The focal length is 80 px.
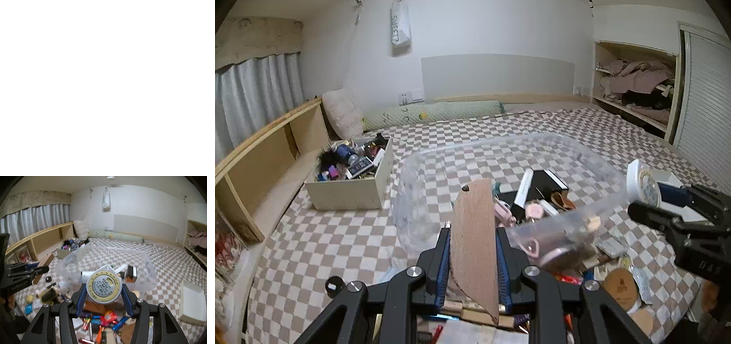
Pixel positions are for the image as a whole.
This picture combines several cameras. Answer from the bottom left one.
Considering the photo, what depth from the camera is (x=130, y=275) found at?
0.352 m

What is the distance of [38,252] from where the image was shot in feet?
2.546

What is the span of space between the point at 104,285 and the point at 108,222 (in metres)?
1.296

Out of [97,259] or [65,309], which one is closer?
[65,309]

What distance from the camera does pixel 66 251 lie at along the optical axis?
0.630m

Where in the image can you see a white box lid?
[191,302]

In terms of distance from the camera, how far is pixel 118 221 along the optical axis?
1127 mm

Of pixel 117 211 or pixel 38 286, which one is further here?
pixel 117 211

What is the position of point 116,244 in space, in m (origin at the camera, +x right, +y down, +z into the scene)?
(0.165, -0.272, 1.022)

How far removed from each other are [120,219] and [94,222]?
44.0 centimetres

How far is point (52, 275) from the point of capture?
1.667ft

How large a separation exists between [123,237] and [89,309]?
3.518 ft

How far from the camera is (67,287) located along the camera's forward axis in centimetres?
40.7

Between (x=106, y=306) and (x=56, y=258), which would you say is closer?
(x=106, y=306)

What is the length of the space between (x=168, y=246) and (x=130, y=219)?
29.17 inches

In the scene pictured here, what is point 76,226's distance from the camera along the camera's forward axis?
1024 millimetres

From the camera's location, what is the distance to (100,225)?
124.3 cm

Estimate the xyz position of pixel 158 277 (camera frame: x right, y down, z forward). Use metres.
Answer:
(0.395, 0.091, 0.478)

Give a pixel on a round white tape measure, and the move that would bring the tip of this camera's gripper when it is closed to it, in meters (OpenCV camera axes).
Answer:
[104,288], offset (-0.001, -0.004, -0.024)
